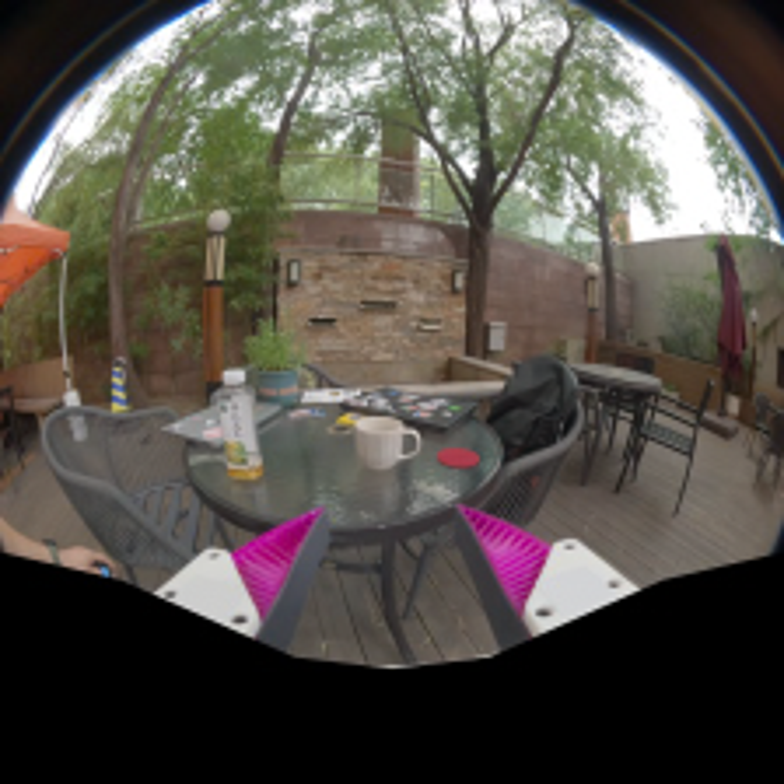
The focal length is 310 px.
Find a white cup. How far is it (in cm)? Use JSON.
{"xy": [379, 439], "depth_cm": 52.4}
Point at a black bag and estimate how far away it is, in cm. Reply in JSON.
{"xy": [537, 404], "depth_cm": 84.0}
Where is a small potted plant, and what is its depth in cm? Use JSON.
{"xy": [274, 355], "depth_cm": 86.6}
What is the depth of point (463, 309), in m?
4.157
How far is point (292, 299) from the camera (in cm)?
339.3
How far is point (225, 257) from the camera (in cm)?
243.5
